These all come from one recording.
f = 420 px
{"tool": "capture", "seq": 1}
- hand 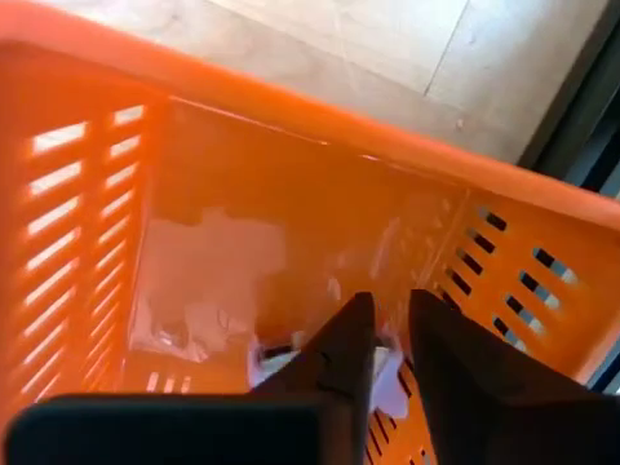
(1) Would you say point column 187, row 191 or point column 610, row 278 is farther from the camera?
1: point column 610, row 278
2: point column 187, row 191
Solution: 2
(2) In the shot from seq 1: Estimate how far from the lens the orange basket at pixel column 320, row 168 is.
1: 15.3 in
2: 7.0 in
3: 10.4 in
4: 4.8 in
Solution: 4
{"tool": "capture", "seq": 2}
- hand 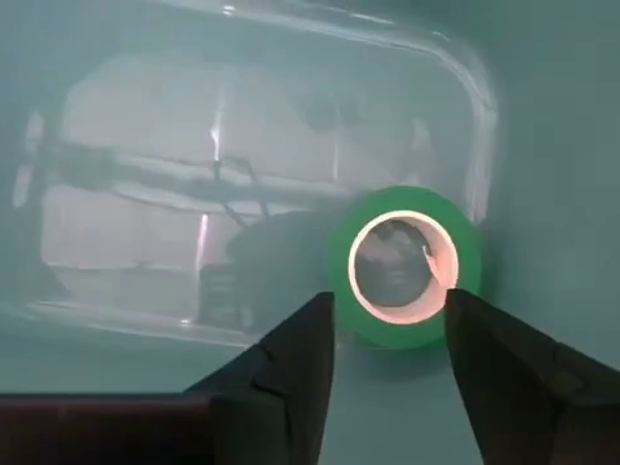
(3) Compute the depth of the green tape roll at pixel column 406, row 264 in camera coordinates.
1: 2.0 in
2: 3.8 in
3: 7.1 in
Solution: 3
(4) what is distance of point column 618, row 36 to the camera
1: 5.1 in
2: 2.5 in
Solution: 1
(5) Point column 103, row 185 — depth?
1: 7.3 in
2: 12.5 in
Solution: 1
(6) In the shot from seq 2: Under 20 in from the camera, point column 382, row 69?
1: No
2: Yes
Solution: 2
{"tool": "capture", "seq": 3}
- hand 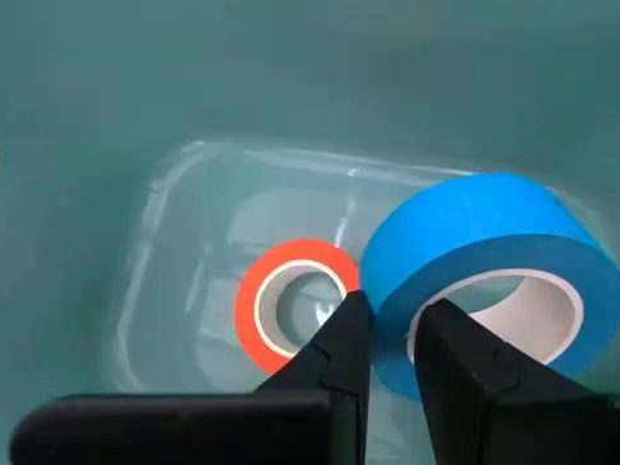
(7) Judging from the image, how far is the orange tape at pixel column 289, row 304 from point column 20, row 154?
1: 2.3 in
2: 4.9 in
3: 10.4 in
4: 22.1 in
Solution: 2
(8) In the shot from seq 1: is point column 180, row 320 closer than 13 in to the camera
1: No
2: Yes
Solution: 2
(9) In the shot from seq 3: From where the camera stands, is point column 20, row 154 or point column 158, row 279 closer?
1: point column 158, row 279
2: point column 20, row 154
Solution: 2
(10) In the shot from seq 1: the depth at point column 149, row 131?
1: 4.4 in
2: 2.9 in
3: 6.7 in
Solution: 1
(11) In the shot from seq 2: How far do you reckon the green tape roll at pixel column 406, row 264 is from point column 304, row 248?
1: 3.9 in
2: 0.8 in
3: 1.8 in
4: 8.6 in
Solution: 3
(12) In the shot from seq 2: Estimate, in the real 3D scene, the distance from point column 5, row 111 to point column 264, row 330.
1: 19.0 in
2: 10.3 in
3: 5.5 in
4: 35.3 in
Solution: 3
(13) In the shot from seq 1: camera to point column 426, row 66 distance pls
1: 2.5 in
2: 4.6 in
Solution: 2
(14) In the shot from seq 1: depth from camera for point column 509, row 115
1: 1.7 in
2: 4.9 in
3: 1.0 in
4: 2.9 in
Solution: 2
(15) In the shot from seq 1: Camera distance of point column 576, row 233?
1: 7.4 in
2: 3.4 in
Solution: 2
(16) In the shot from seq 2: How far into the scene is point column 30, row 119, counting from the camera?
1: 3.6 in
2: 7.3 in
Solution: 2
